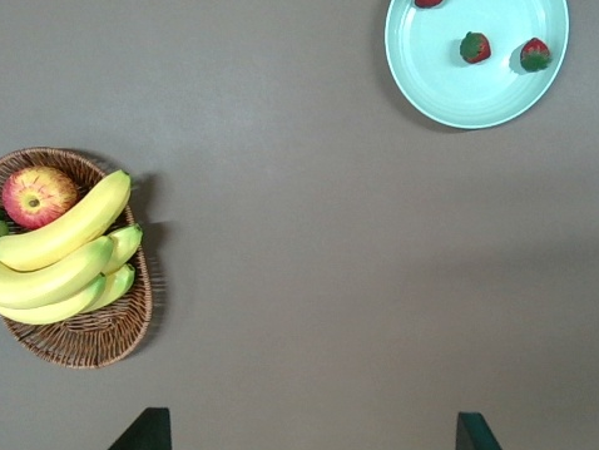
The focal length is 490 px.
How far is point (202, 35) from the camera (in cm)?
55.5
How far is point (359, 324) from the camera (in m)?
0.628
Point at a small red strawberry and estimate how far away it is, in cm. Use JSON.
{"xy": [534, 57], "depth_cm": 52.4}
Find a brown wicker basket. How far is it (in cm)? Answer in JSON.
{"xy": [97, 339], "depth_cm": 63.0}
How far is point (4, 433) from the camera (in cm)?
68.3
